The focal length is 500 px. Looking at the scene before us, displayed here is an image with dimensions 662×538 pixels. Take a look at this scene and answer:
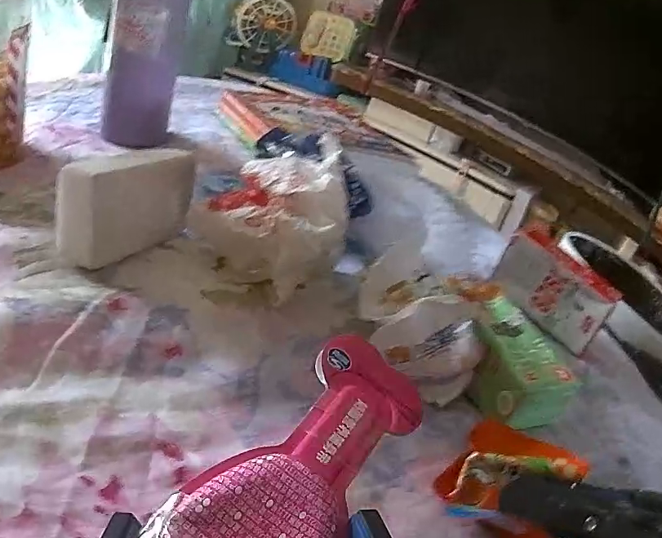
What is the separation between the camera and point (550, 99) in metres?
1.471

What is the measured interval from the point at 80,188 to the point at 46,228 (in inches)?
3.01

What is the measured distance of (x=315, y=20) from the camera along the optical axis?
1691 mm

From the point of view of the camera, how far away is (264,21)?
5.588 feet

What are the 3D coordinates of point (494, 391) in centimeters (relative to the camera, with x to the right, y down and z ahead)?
(8.7, 5.9, 25.2)

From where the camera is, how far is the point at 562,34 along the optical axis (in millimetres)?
1377

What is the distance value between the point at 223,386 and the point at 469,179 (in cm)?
134.2

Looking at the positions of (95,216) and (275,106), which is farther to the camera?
(275,106)

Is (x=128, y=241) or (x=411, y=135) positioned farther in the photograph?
(x=411, y=135)

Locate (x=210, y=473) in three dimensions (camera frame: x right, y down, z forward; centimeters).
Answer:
(-2.7, 4.6, 10.7)

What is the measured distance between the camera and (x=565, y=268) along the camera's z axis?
33.2 cm

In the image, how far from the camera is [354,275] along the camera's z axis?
335 millimetres

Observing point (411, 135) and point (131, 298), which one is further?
point (411, 135)

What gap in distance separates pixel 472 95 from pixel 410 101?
0.847ft

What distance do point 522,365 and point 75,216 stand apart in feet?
0.791

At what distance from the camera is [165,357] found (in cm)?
22.4

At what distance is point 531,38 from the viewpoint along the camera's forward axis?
1431 mm
